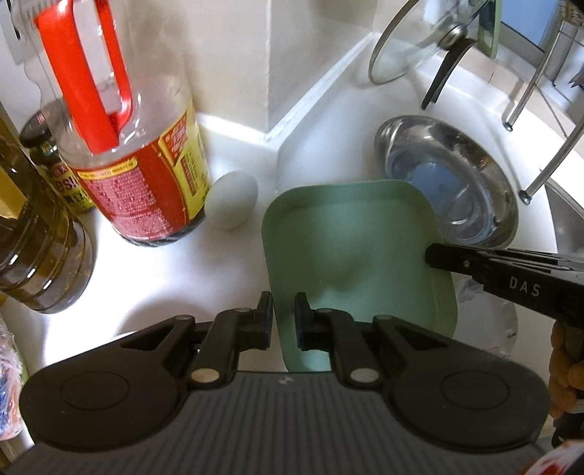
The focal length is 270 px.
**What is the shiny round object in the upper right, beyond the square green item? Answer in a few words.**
A metal bowl

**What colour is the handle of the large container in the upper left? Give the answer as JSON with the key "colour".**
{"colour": "red"}

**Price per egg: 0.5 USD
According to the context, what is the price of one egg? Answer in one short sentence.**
One egg costs 0.5 USD.

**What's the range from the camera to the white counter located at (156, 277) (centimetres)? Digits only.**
22.6

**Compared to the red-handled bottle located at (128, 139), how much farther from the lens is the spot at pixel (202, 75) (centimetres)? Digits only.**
7.5

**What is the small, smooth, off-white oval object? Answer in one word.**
Egg

